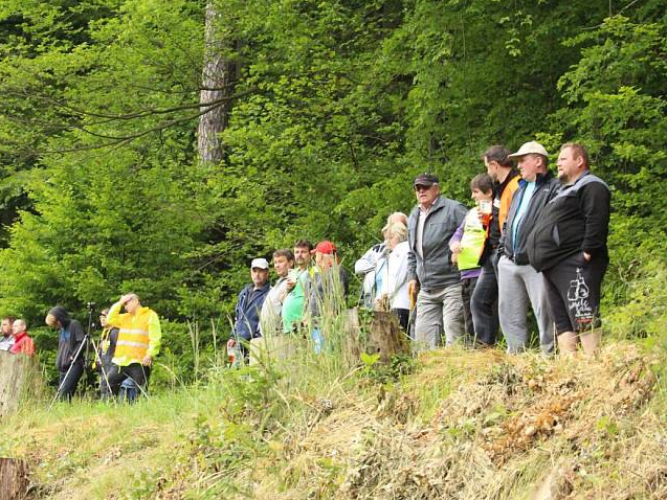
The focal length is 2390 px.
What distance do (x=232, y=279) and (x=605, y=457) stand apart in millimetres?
25290

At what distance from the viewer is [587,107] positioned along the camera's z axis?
91.0ft

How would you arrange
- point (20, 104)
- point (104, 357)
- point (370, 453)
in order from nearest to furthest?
point (370, 453) → point (104, 357) → point (20, 104)

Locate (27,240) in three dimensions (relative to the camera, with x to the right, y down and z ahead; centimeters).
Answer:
(-494, -16, 3854)

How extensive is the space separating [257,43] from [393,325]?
24.4 meters

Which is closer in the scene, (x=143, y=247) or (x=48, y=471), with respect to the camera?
(x=48, y=471)

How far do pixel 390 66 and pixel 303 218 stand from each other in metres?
2.82

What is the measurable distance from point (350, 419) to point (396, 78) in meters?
20.6

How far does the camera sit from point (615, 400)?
12.8m

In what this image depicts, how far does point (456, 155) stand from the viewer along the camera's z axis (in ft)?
103

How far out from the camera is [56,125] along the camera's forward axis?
41539 mm

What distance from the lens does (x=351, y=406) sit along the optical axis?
15691 millimetres

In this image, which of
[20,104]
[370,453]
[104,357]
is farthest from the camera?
[20,104]

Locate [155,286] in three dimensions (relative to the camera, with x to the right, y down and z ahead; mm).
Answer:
(-2821, 573, 37835)

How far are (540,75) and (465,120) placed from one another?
3.89ft

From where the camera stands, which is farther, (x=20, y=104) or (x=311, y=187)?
(x=20, y=104)

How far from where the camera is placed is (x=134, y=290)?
37.5 meters

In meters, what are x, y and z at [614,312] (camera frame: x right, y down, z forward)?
(1.74, 0.39, 14.77)

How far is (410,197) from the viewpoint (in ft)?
106

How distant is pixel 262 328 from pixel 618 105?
974 cm

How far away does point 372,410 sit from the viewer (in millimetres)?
15199

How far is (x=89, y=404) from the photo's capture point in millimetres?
24042

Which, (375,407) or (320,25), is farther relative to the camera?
(320,25)
